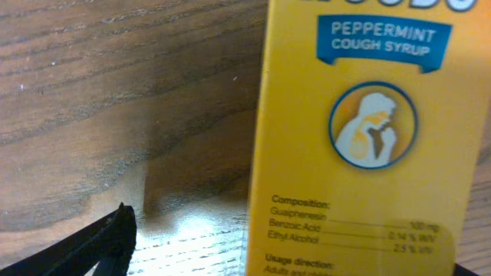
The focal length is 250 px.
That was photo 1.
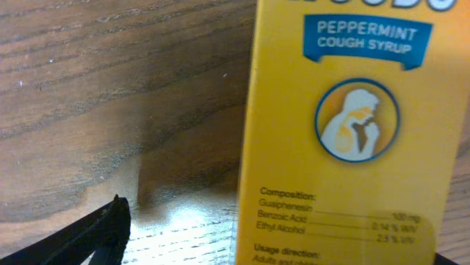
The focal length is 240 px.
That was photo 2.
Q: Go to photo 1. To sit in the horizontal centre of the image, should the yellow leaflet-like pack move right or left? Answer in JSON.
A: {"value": "left"}
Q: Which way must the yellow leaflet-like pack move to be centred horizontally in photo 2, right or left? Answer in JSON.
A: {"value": "left"}
